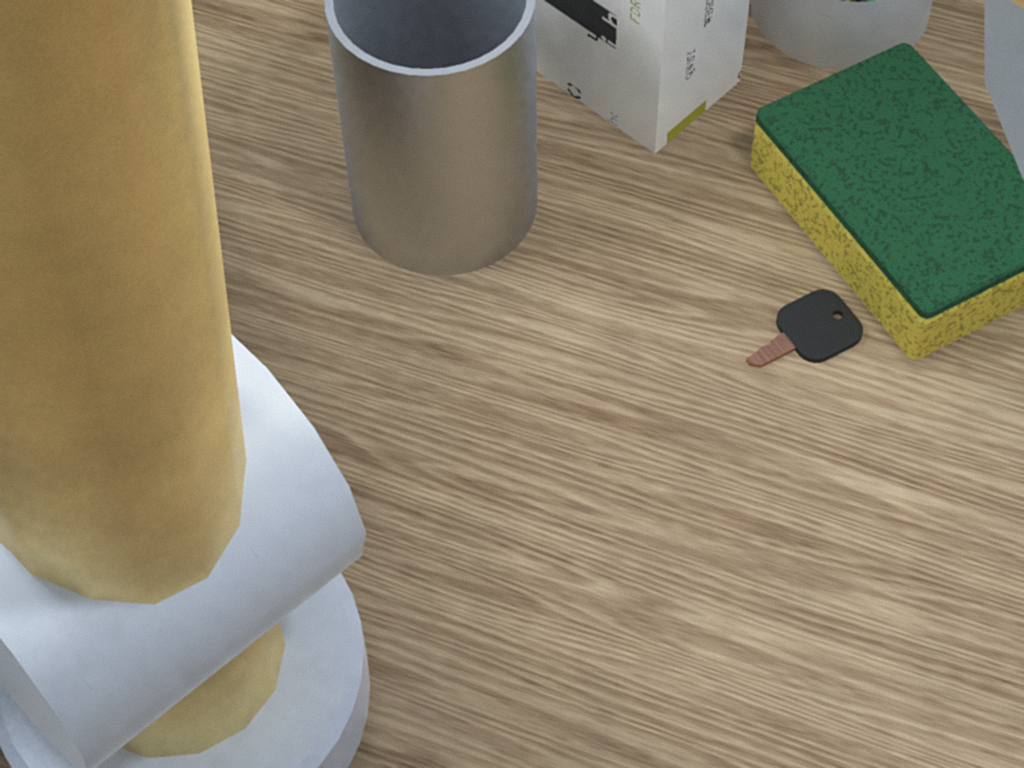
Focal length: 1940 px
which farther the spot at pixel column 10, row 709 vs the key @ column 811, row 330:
The key @ column 811, row 330
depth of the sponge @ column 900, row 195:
72.6 cm
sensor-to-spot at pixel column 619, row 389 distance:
72.1 cm
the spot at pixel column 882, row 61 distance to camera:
76.3 cm
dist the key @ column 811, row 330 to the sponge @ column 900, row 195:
6.0 cm
